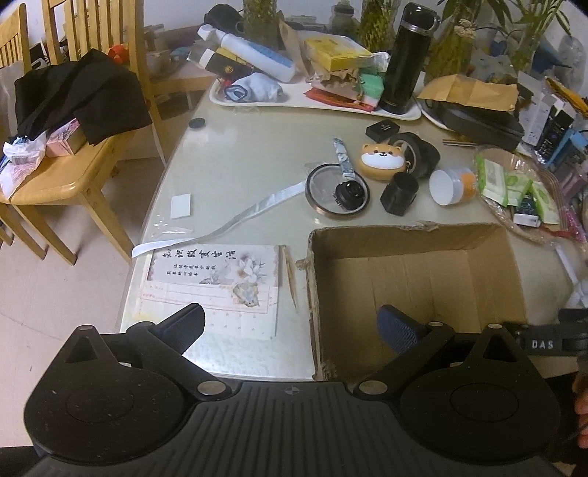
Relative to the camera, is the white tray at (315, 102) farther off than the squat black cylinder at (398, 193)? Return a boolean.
True

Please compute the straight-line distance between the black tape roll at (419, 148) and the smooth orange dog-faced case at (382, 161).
I'd say 6 cm.

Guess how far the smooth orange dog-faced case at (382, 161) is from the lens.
Approximately 35 cm.

